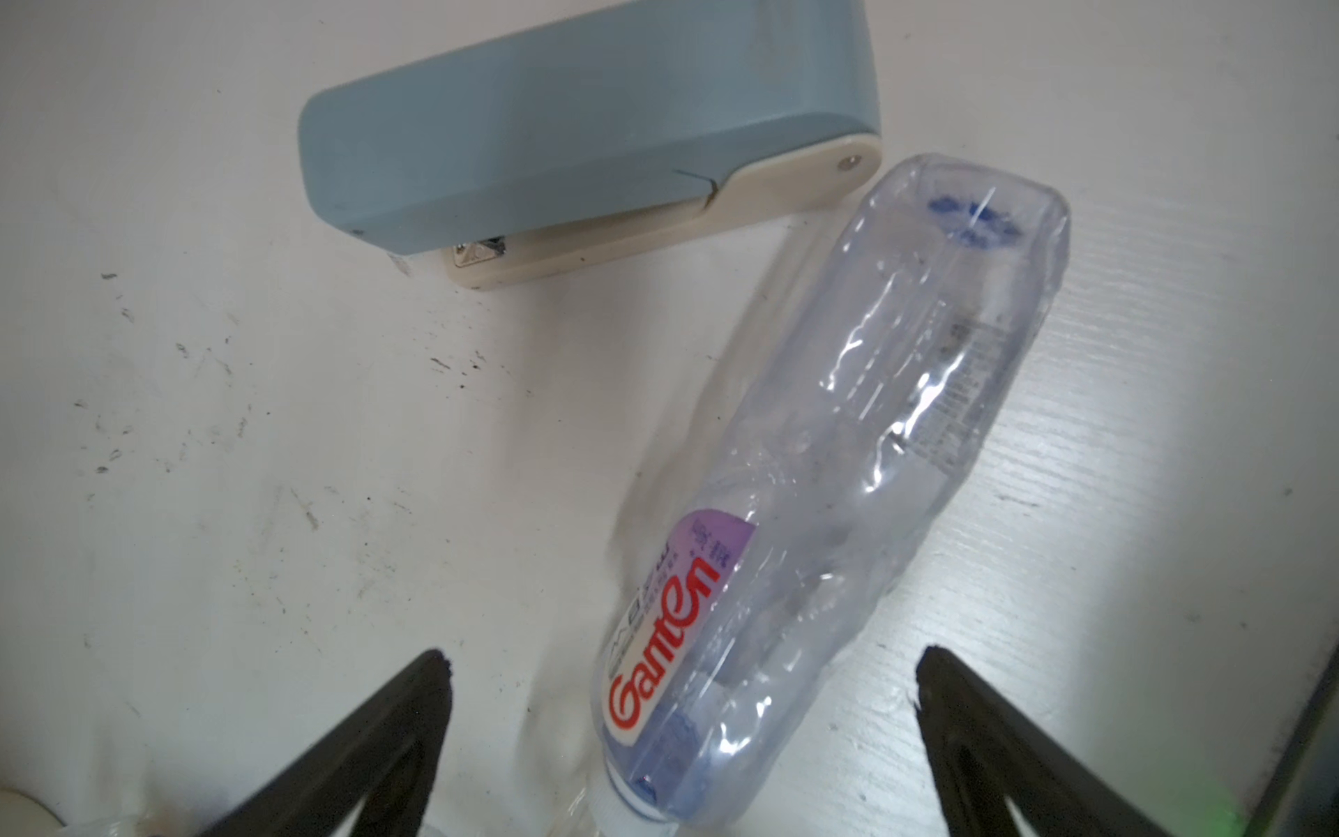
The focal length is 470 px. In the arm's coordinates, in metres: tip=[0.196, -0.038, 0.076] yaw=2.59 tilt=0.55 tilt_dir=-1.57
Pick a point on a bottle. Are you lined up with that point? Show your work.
Bottle: pixel (858, 428)
Spot straight below the gripper: (704, 640)
Error right in the picture ~ 0.034 m
Error up in the picture ~ 0.047 m
Picture right, in the arm's axes = (cos(yaw), sin(yaw)) = (cos(2.59), sin(2.59)) = (-0.852, 0.524)
Picture up, in the arm's axes = (-sin(yaw), cos(yaw)) = (-0.524, -0.852)
Move = error right * picture right + error up * picture up = 0.034 * (-0.852, 0.524) + 0.047 * (-0.524, -0.852) = (-0.054, -0.022) m
New position = tip + move = (0.196, -0.038) + (-0.054, -0.022) = (0.142, -0.060) m
Distance to move = sqrt((-0.054)**2 + (-0.022)**2) = 0.058 m
Lined up (within 0.02 m)? 0.058 >= 0.02, so no
